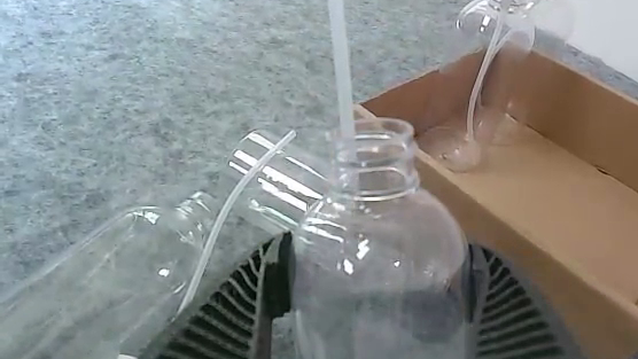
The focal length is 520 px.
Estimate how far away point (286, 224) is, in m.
0.254
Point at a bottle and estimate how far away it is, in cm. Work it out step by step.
Pixel: (381, 256)
Opposite edges: (295, 271), (467, 271)
Apparent size = 467 - 295 = 172 px
Physical size ≈ 4.0 cm
Depth = focal length × physical size / apparent size = 520 × 4.0 / 172 = 12.1 cm
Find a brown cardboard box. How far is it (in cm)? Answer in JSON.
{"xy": [605, 196], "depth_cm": 31.5}
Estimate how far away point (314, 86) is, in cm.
34.6
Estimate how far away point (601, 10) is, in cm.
44.8
